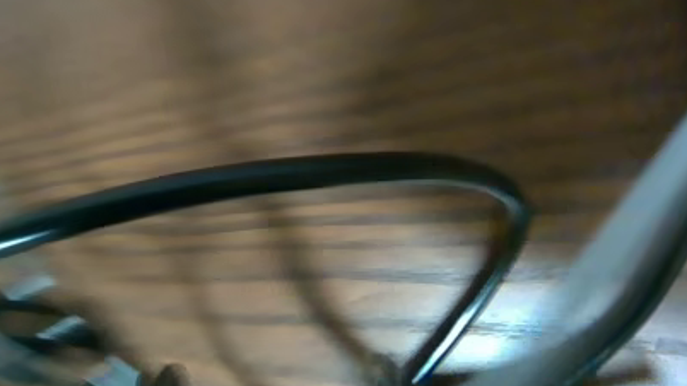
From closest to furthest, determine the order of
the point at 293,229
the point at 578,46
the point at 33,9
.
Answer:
the point at 578,46, the point at 293,229, the point at 33,9

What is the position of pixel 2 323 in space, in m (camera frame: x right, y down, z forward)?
(-0.128, 0.049, 0.191)

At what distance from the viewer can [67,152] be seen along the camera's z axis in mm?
167

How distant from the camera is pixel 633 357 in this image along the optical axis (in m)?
0.116

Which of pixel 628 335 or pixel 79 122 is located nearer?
pixel 628 335

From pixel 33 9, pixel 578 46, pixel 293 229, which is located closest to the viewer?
pixel 578 46

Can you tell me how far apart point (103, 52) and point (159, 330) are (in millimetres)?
85

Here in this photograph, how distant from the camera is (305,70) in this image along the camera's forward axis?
0.131m

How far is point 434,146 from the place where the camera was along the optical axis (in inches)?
4.84

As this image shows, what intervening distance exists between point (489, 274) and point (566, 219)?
0.019m

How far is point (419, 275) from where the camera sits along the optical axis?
0.129 m

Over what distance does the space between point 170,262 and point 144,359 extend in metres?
0.037

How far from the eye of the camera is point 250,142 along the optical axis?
0.461 feet

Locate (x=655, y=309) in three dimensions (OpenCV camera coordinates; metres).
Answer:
(0.058, 0.022, 0.113)

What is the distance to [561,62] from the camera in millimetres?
111

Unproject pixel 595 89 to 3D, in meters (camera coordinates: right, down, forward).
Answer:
(0.046, -0.019, 0.110)

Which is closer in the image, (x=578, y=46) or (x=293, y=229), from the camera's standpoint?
(x=578, y=46)

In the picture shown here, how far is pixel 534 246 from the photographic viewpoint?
0.391 ft

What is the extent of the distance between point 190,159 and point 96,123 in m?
0.037

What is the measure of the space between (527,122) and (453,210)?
0.076 feet

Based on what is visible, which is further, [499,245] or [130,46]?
[130,46]

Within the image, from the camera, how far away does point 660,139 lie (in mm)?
108

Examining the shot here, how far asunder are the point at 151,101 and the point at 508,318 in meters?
0.106
